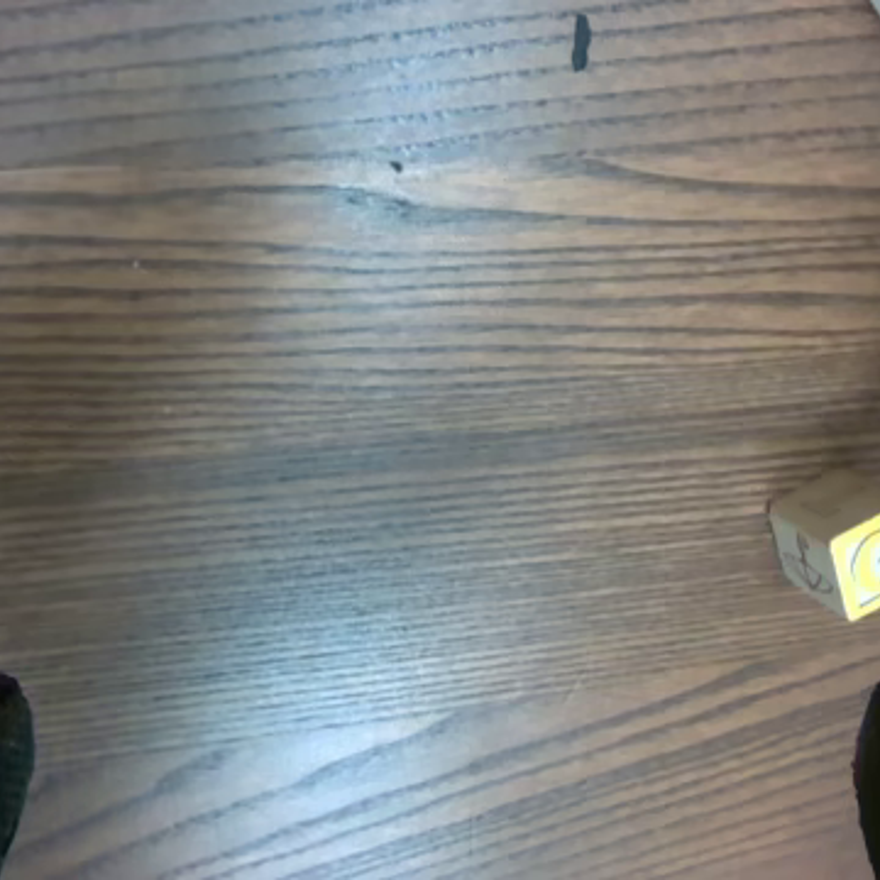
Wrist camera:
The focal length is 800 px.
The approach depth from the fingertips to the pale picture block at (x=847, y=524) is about 12 cm.
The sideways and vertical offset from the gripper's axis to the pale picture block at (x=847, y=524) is 12 cm right and 5 cm down.
